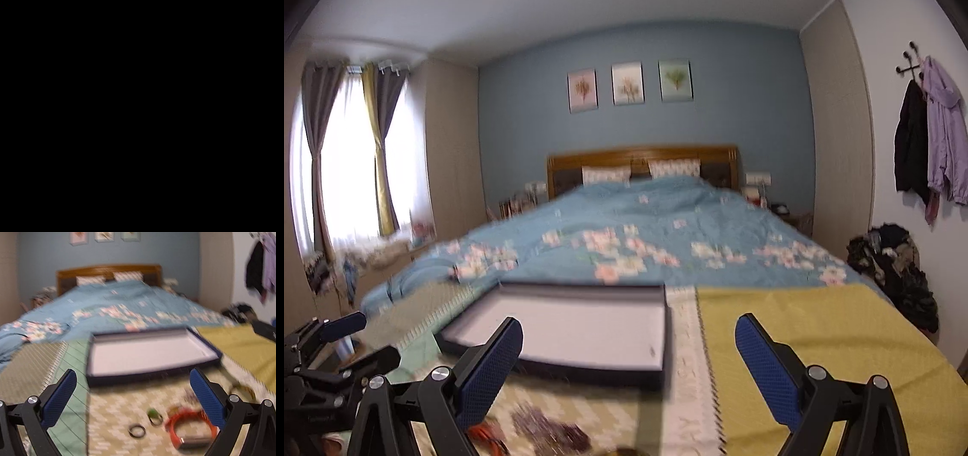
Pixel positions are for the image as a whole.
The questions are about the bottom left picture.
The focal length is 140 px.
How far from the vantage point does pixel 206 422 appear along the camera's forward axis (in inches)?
6.84

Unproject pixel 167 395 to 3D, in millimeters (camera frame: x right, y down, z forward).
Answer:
(52, 91, 233)

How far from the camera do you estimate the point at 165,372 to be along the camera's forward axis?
0.846 feet

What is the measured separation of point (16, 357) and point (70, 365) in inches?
7.52

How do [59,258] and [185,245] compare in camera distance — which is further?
[185,245]

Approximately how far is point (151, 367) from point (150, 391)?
0.238 ft

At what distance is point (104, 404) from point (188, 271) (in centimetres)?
276.8

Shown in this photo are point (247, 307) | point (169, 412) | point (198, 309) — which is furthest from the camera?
point (247, 307)

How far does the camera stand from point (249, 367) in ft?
0.90

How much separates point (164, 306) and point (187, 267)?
5.660 feet

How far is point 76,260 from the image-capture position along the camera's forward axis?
1.93 meters

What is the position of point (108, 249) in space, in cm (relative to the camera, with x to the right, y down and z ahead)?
(-49.3, -155.8, 194.1)

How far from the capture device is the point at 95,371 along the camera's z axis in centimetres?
28.7

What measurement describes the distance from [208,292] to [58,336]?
2.52 meters

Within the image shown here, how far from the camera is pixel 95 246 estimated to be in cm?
187.1

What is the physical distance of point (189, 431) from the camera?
16.5cm

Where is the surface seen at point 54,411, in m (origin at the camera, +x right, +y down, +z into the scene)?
(-0.050, 0.043, 0.069)

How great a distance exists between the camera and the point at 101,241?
72.70 inches

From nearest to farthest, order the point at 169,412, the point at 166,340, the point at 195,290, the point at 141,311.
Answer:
1. the point at 169,412
2. the point at 166,340
3. the point at 141,311
4. the point at 195,290

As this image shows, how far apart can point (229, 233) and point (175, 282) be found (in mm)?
1401

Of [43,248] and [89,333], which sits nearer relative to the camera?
[89,333]

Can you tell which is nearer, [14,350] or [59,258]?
[14,350]

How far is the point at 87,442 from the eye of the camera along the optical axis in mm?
146
